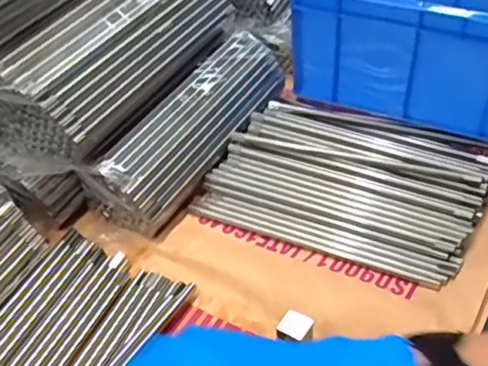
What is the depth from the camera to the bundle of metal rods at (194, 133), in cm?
55.2
